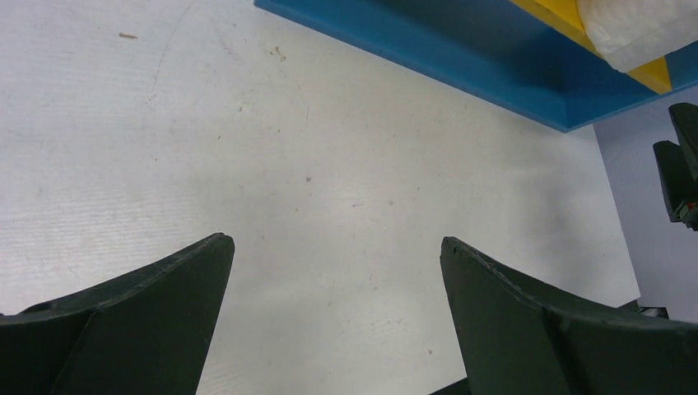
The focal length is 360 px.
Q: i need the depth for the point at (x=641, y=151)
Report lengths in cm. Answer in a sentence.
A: The distance from the camera to the point at (x=641, y=151) comes out to 61.9 centimeters.
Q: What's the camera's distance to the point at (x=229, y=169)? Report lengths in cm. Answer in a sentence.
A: The point at (x=229, y=169) has a depth from the camera of 29.8 centimeters.
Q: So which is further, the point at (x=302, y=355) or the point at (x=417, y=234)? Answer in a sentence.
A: As for the point at (x=302, y=355) and the point at (x=417, y=234), the farther away is the point at (x=417, y=234).
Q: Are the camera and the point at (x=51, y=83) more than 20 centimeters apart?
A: yes
